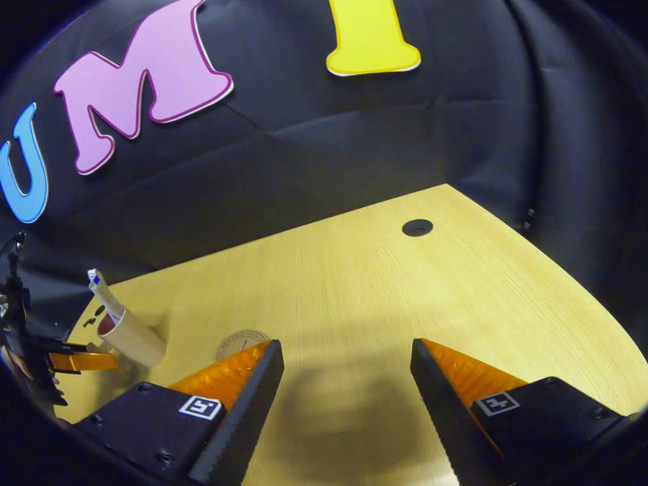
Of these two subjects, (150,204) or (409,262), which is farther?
(150,204)

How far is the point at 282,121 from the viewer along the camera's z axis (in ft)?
1.253

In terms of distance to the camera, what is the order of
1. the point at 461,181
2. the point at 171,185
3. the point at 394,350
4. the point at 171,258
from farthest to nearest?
the point at 171,258 > the point at 461,181 > the point at 171,185 > the point at 394,350

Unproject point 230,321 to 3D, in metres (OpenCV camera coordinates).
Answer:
(-0.146, 0.139, 0.366)

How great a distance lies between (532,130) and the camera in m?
0.354

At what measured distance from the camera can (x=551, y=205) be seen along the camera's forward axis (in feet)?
1.224

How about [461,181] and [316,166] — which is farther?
[461,181]

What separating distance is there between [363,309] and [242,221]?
336mm

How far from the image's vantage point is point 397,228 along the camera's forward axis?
0.443m

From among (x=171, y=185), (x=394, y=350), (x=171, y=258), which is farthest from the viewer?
(x=171, y=258)

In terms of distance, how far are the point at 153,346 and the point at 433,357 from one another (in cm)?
40.7

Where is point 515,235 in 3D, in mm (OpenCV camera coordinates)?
(291, -10, 313)

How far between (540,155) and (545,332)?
0.426 m

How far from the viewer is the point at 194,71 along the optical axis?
0.280m

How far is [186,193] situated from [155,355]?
33.9 cm

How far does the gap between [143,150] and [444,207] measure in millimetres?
579

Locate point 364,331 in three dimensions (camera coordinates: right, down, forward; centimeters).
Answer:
(4.6, 11.8, 28.3)

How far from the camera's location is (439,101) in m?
0.374

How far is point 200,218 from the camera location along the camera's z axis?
1.615 feet

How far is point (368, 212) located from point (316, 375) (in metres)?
0.377

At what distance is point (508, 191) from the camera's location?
459 mm

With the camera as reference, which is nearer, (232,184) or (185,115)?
(185,115)

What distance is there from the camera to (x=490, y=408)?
5.7 centimetres
